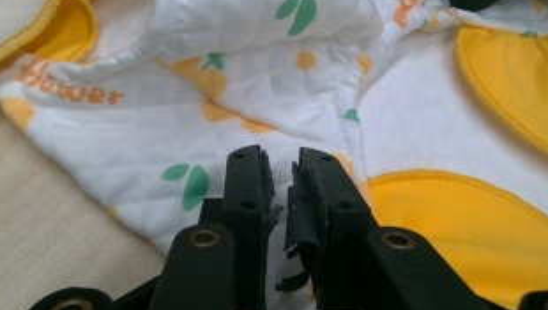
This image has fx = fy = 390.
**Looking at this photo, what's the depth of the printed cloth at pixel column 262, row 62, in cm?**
10.5

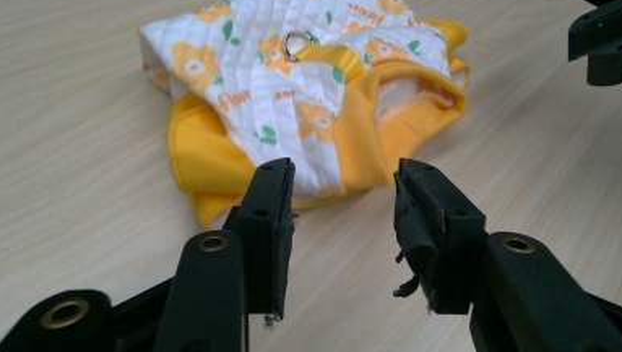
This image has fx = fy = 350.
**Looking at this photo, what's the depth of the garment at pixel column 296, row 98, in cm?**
19.2

